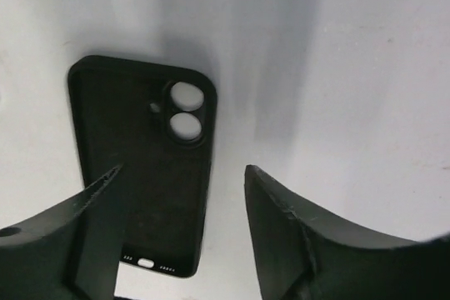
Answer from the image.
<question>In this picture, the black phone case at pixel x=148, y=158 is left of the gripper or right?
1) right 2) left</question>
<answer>2</answer>
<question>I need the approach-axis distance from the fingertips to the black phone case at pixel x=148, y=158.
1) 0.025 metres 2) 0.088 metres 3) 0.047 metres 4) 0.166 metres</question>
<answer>1</answer>
